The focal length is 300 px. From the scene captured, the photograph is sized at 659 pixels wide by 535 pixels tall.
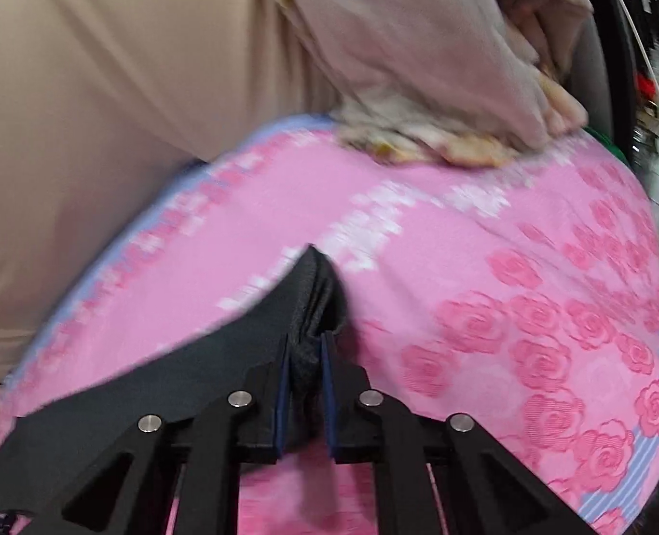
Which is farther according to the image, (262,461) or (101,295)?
(101,295)

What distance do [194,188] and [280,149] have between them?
16.7 centimetres

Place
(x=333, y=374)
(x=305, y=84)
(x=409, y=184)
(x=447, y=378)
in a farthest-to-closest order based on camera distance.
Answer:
(x=305, y=84) > (x=409, y=184) > (x=447, y=378) > (x=333, y=374)

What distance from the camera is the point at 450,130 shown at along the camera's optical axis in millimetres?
297

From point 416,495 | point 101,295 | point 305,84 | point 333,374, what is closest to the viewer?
point 416,495

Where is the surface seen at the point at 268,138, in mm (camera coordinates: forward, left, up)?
(429, 93, 203)

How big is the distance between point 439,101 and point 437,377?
291 mm

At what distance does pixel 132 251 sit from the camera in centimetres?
40.5

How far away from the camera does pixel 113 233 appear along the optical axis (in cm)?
45.9

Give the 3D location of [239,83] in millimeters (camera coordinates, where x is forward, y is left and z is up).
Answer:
(378, 134, 284)

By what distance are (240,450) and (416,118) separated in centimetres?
35.8

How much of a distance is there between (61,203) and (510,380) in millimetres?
594

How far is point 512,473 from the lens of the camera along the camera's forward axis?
0.157ft

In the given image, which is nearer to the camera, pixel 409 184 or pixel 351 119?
pixel 409 184

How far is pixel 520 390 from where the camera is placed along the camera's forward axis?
0.353ft

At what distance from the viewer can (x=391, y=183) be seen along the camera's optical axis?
253 millimetres

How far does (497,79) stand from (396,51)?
0.353 ft

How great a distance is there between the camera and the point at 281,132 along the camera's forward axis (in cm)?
42.9

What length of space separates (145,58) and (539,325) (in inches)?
20.43

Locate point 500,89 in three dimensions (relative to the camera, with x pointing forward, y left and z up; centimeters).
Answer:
(21.4, -16.9, 17.0)

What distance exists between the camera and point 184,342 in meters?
0.223

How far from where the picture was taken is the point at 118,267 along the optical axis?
0.398 m

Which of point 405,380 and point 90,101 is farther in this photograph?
point 90,101
